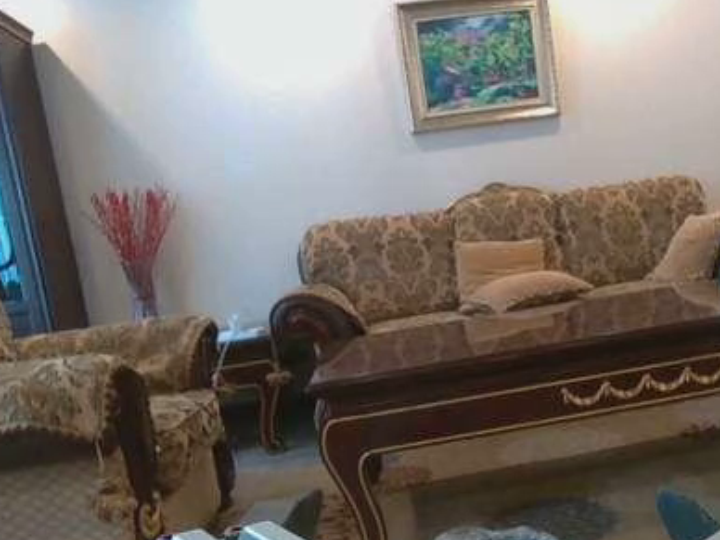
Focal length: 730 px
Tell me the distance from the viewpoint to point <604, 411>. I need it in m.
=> Point <604, 411> sits about 1.79 m away.
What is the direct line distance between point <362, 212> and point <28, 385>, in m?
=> About 2.57 m, straight-line.
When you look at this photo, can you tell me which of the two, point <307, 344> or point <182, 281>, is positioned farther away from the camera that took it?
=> I'd go with point <182, 281>.
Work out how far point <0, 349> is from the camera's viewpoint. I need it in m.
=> It's 2.18 m away.
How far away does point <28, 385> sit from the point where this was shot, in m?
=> About 1.51 m from the camera.
